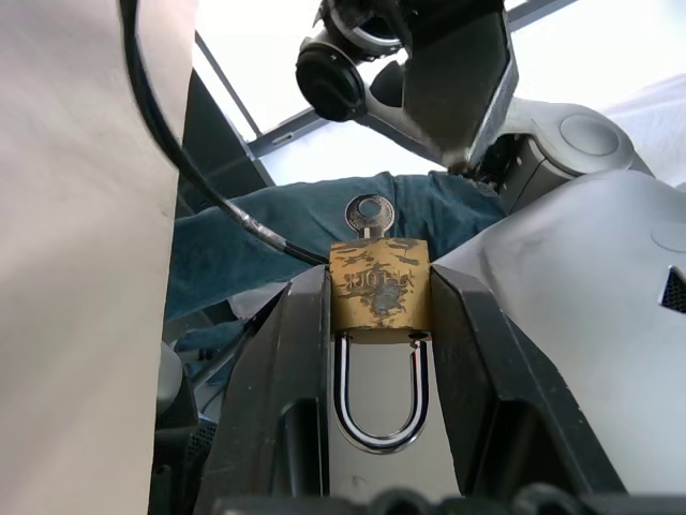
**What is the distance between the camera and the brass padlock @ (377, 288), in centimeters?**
Roughly 9 cm.

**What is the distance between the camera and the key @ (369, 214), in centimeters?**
Roughly 11 cm.

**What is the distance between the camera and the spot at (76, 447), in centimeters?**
Roughly 16 cm.

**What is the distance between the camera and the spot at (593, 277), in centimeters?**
Roughly 20 cm.

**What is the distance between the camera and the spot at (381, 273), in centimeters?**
Roughly 10 cm.

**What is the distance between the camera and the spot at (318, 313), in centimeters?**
Roughly 8 cm.

